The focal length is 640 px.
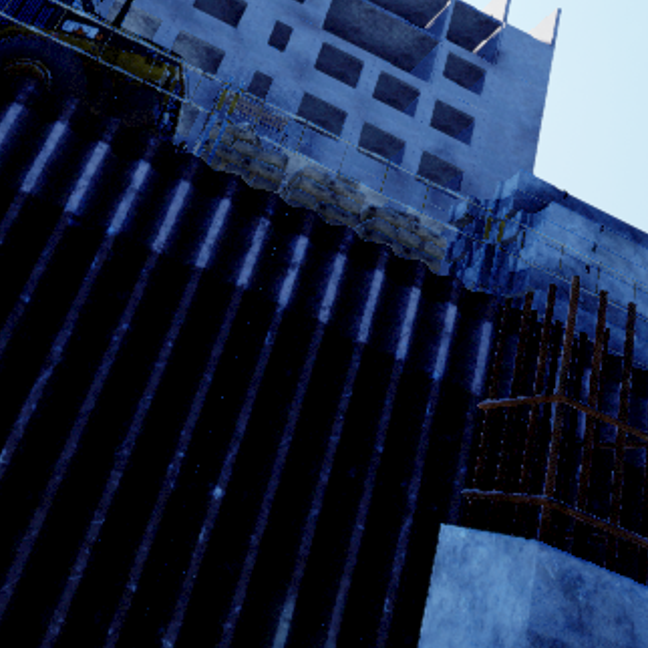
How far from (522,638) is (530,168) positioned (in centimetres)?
4266

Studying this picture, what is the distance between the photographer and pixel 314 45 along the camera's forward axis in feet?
122

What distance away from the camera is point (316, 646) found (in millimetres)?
6740

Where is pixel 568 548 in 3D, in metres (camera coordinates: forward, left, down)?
(8.06, -2.60, 2.36)

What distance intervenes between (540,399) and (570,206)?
8995 mm

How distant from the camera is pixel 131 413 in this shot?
20.7ft

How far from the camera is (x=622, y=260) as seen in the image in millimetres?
10318

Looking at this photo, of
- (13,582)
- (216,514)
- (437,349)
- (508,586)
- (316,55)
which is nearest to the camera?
(508,586)

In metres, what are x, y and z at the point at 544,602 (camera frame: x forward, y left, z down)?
(2.53, -0.72, 0.92)

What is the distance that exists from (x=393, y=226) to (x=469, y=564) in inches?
271

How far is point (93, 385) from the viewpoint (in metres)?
6.18

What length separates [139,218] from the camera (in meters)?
6.78

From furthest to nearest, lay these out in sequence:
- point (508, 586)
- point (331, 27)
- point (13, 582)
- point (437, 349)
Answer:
1. point (331, 27)
2. point (437, 349)
3. point (13, 582)
4. point (508, 586)

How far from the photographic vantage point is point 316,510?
22.7 feet

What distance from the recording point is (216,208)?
7049 millimetres

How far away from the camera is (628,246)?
10472mm

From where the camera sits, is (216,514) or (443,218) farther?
(443,218)

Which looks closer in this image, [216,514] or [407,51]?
[216,514]

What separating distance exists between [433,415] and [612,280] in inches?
166

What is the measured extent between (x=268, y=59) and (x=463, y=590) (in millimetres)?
36815

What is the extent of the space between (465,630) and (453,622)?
0.26 ft

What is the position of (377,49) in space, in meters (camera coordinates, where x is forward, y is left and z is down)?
(43.17, -3.65, -19.18)

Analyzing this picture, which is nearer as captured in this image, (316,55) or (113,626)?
(113,626)
